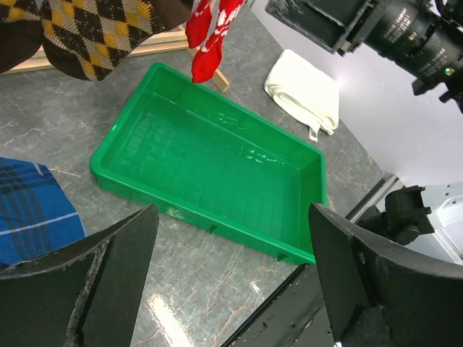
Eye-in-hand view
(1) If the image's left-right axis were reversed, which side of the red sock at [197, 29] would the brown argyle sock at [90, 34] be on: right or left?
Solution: right
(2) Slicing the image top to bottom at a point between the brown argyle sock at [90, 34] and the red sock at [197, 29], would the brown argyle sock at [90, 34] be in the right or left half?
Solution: left
